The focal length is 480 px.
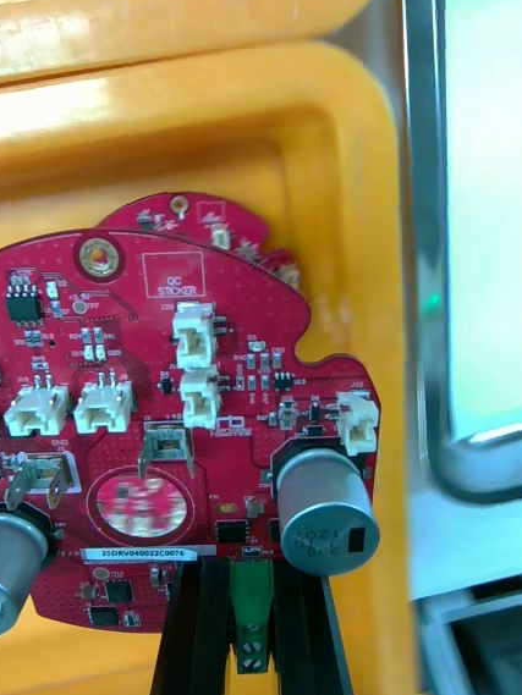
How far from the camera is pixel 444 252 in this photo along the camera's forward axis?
208mm

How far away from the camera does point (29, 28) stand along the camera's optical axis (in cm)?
10.8

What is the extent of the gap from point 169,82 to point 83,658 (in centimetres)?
29.5

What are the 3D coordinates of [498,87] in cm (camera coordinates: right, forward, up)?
(9.3, 18.8, 10.2)

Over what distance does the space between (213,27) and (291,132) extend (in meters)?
0.04

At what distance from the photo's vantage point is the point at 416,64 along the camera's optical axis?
17.8 cm

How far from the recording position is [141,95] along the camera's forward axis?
0.12 m

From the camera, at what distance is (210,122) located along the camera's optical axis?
4.86 inches

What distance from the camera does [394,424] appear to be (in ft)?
0.53

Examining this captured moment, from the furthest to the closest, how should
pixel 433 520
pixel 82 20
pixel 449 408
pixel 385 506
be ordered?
pixel 433 520, pixel 449 408, pixel 385 506, pixel 82 20

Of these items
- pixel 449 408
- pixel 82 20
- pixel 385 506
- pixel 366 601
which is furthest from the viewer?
pixel 449 408

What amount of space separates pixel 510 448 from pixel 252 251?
6.62 inches

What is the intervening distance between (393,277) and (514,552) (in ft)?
0.77

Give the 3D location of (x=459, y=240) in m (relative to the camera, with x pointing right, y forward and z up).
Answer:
(0.086, 0.209, 0.047)

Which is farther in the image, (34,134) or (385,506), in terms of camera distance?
(385,506)

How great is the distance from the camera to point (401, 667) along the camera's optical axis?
0.688ft

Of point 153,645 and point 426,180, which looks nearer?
point 426,180

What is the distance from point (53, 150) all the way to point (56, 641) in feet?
0.85

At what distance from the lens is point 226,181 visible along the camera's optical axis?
7.28 inches

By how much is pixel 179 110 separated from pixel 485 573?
12.03 inches

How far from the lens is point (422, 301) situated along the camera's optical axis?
21.1cm

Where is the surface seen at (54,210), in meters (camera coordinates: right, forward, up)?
(-0.078, 0.180, 0.052)
